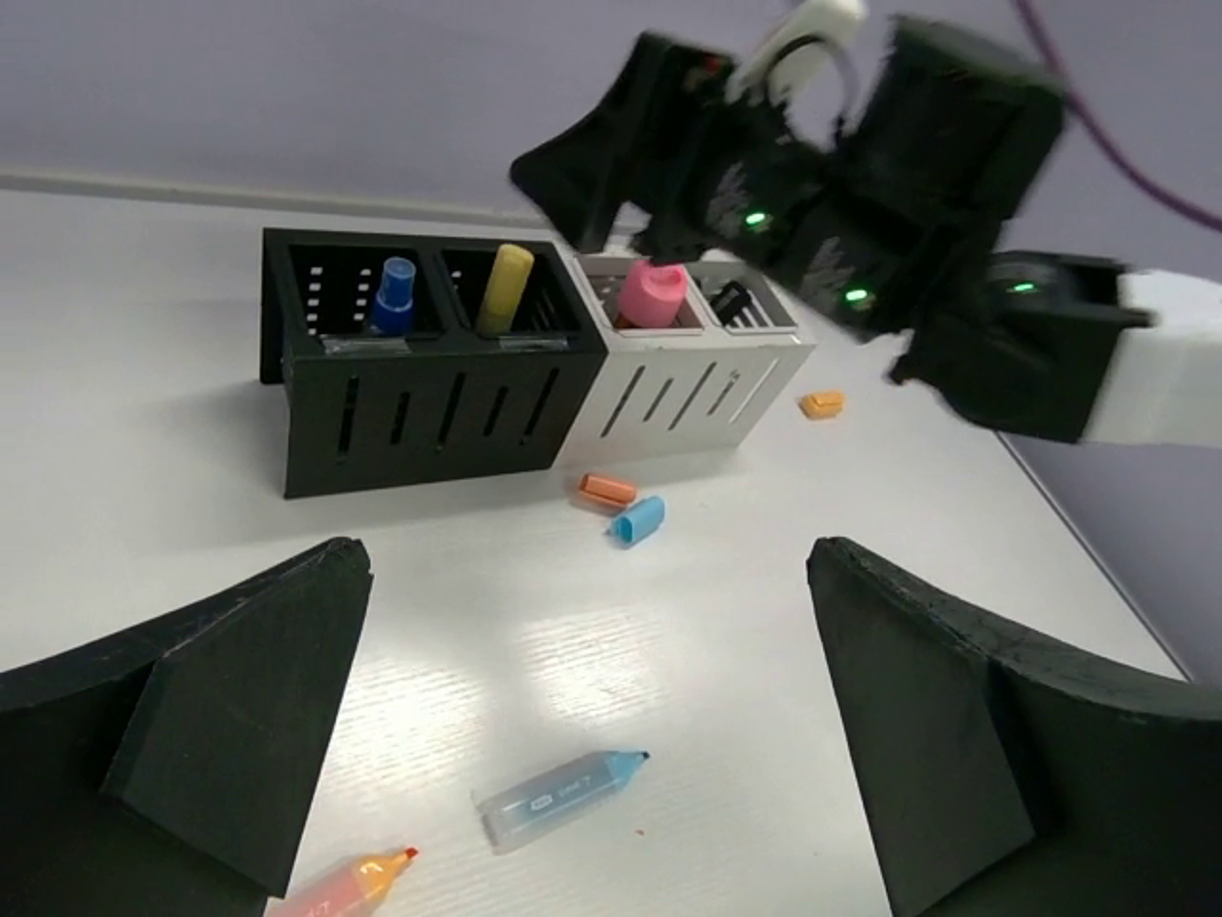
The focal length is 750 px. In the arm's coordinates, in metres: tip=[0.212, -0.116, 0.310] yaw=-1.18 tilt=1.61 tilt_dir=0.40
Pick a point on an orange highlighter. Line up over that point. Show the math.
Orange highlighter: pixel (354, 889)
Going straight down, the gripper lands at: (394, 883)
Offset right in the image ≈ -0.018 m
Offset up in the image ≈ -0.004 m
Image right, in the arm's axes = (cos(yaw), sin(yaw)) = (cos(-1.18), sin(-1.18)) = (0.381, -0.925)
Image up, in the arm's axes = (-sin(yaw), cos(yaw)) = (0.925, 0.381)
Move = offset right × image right + offset up × image up = -0.018 × (0.381, -0.925) + (-0.004) × (0.925, 0.381) = (-0.011, 0.015) m
Target = tip + move = (0.212, -0.116) + (-0.011, 0.015) = (0.201, -0.101) m
Distance to move = √((-0.011)² + 0.015²) = 0.019 m
Lined up to begin with (within 0.02 m)? 0.019 < 0.02, so yes
